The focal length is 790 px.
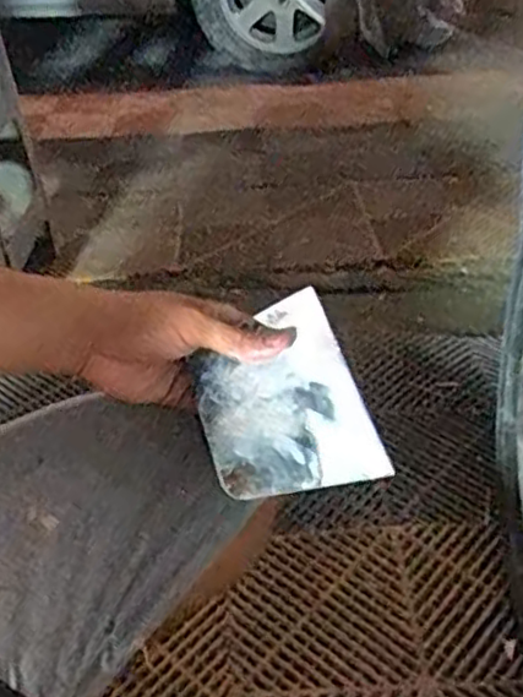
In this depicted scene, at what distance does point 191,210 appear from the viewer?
1.717 metres

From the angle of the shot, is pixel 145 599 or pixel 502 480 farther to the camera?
pixel 502 480

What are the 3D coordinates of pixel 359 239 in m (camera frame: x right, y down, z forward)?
(0.195, -0.218, 1.587)

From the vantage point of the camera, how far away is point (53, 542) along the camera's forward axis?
488mm

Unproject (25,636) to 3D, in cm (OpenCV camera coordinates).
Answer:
(-13.8, 16.8, 45.9)

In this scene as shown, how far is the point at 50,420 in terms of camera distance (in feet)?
1.803

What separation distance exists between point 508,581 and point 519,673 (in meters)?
0.096

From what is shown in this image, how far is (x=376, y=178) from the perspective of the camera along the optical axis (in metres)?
1.889

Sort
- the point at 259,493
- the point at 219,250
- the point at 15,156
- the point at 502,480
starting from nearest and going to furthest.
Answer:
1. the point at 259,493
2. the point at 502,480
3. the point at 15,156
4. the point at 219,250

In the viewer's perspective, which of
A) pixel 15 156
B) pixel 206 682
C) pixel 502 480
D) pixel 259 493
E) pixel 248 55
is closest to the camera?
pixel 259 493

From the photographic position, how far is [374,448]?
0.469 m

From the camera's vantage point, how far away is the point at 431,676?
78.9 cm

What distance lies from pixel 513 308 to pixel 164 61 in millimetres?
1856

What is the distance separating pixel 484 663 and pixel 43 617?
508 mm

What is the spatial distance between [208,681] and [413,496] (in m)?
0.326

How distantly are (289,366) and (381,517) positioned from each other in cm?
48.3

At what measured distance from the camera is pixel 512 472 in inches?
35.01

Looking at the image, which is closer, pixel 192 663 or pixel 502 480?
pixel 192 663

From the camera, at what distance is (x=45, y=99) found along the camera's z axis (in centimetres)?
232.9

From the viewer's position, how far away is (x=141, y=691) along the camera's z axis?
79.1cm

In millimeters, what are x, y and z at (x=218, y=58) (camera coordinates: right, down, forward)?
(-134, -899, 2441)

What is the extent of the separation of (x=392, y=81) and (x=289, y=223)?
0.759 metres
